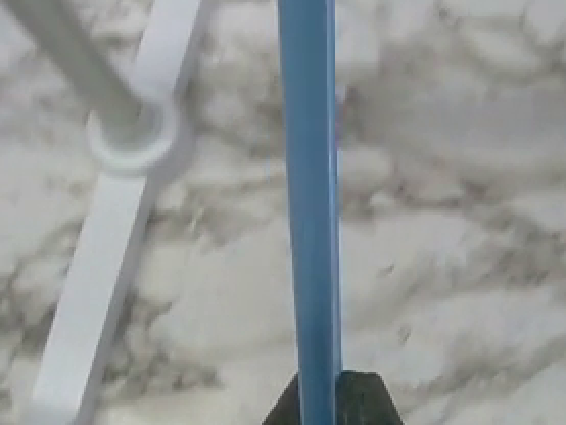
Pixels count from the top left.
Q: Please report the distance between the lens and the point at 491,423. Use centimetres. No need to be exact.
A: about 41 cm
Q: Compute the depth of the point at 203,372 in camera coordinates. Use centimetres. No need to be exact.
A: about 45 cm
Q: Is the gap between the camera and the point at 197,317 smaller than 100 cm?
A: yes
